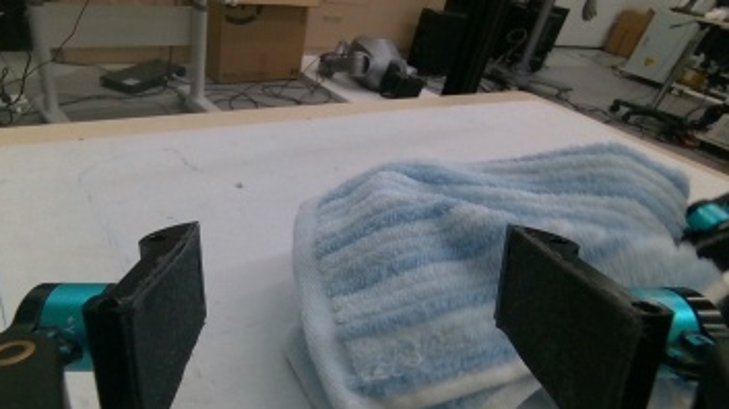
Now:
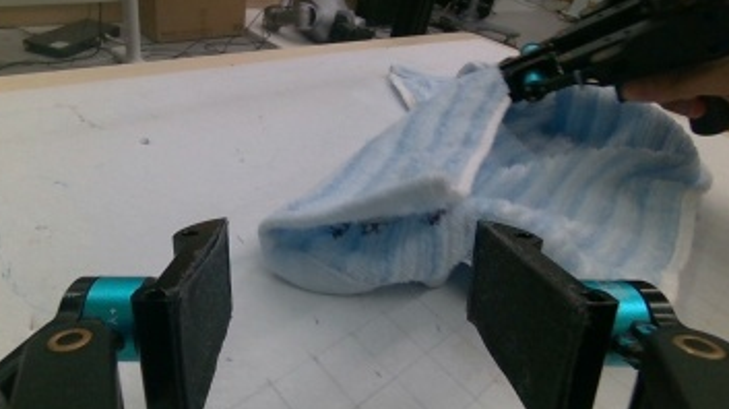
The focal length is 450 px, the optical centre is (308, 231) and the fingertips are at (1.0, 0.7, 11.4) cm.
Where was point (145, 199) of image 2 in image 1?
[243, 237]
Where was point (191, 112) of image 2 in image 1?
[275, 161]
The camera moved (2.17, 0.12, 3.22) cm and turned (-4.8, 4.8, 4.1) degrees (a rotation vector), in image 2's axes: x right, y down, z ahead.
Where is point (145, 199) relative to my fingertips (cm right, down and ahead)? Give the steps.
Same point in image 1: (243, 237)
Lens distortion: small
Without the rotation = (243, 237) rotated by (4.8, -4.8, -4.1) degrees = (203, 205)
Disparity in x = 203 - 145 = 58 px
Pixels from centre = 203 - 308 = -105 px
Depth = (focal length * move right - pixels from centre * move ahead) / disparity = (450 * 2.17 - (-105) * 3.22) / 58 = (976.5 - (-338.1)) / 58 = 1314.6 / 58 = 22.7 cm
Right of the camera = (x - centre x) * depth / focal length = (145 - 308) * 22.7 / 450 = -8.2 cm
Down from the camera = (y - centre y) * depth / focal length = (199 - 231) * 22.7 / 450 = -1.6 cm
From the fingertips = (right, down, depth) - fingertips = (-8.2, -1.6, 22.7) - (1.0, 0.7, 11.4) = (-9.2, -2.3, 11.3) cm
Would closing now pinch that exact spot? no
